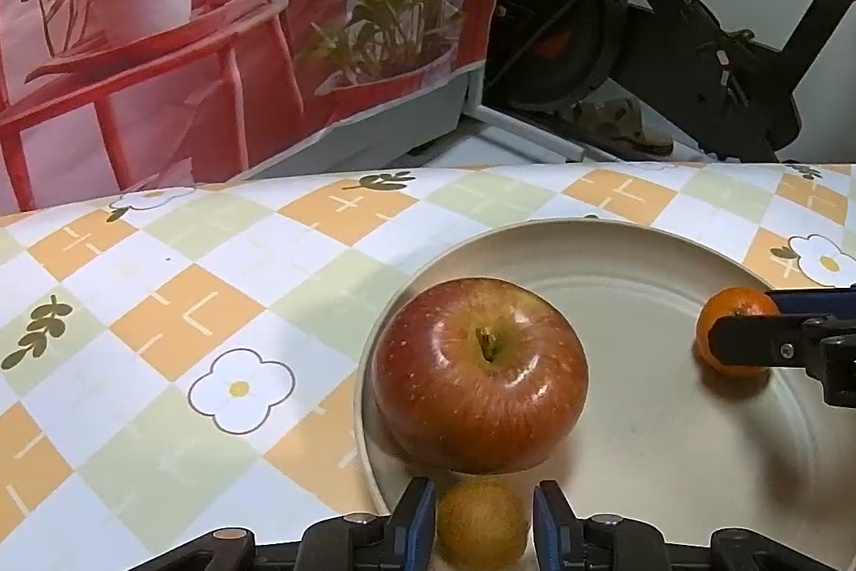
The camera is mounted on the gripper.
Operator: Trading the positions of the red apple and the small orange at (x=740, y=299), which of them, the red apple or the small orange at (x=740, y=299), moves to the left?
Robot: the small orange
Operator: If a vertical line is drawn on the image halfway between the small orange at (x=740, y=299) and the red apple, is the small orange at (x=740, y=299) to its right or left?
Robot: right
